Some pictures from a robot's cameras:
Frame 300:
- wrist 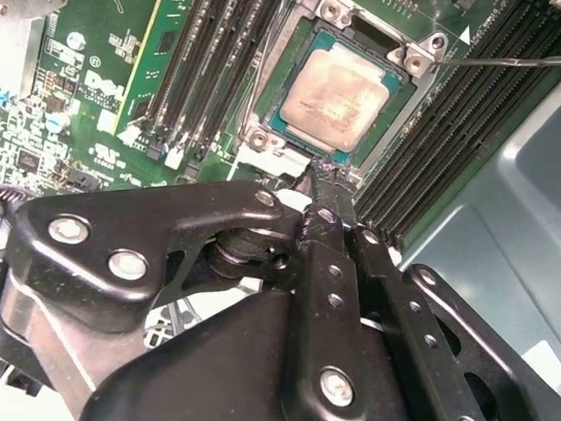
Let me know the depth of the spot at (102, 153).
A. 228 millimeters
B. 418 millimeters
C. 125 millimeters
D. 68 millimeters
A
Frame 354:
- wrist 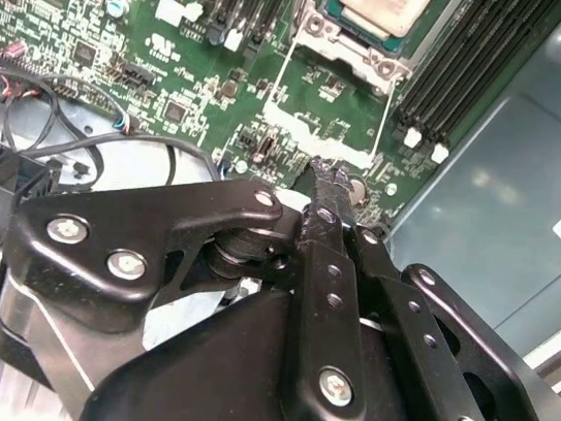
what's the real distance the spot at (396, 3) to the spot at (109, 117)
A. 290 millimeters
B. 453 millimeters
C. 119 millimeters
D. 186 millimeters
D
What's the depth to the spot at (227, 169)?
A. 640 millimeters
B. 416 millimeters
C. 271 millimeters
C
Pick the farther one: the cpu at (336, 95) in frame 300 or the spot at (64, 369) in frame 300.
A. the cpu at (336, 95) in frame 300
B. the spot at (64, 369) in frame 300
A
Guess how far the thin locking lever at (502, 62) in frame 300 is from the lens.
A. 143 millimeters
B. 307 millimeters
A
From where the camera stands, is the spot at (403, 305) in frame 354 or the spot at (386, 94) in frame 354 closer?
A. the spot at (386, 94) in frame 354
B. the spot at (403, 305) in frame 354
B
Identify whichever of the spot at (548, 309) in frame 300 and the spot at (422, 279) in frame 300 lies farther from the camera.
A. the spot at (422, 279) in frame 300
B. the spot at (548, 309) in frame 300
B
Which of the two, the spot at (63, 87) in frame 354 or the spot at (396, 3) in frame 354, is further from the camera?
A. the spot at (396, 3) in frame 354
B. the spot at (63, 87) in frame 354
B
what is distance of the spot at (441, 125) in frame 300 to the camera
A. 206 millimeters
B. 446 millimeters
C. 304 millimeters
A
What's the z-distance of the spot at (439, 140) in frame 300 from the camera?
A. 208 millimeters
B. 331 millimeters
A
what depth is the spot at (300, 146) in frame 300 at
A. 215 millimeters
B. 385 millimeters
A
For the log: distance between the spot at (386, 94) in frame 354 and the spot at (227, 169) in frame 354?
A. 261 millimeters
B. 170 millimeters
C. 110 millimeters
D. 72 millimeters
C
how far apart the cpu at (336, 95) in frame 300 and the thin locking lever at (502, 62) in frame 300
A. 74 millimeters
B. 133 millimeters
A
